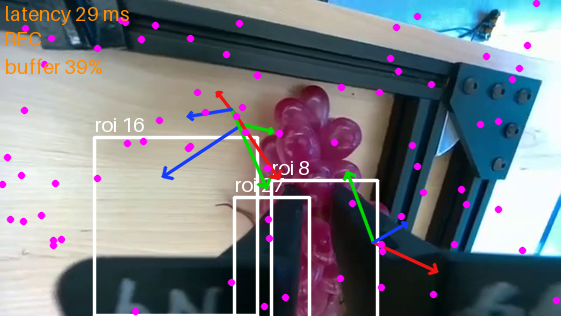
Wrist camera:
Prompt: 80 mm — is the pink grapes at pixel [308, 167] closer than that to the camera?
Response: no

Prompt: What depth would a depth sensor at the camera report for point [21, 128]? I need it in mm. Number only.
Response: 111

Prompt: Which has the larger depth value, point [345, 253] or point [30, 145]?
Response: point [30, 145]

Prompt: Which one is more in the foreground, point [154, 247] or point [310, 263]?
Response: point [310, 263]

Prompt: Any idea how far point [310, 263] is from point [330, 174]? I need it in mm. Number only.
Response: 37

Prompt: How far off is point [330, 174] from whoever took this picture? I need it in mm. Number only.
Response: 112

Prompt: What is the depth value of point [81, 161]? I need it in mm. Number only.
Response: 120

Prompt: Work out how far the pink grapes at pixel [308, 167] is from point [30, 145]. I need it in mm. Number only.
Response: 112

